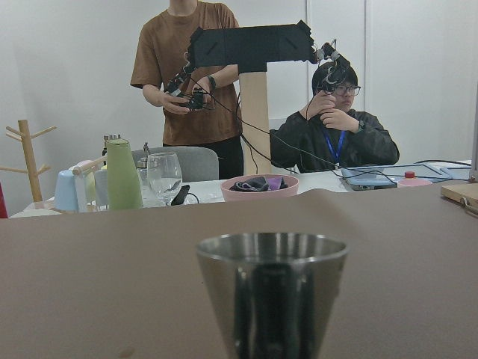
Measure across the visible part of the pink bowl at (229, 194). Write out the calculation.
True size ~ 19.9 cm
Edge pixels: (221, 190), (298, 183)
Apparent size = sqrt((298 - 221)**2 + (190 - 183)**2) = 77 px
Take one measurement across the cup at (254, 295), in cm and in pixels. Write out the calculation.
True size ~ 5.5 cm
Edge pixels: (209, 295), (336, 295)
Apparent size = 336 - 209 = 127 px
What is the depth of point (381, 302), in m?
0.327
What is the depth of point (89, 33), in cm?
236.9
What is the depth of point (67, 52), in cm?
238.6
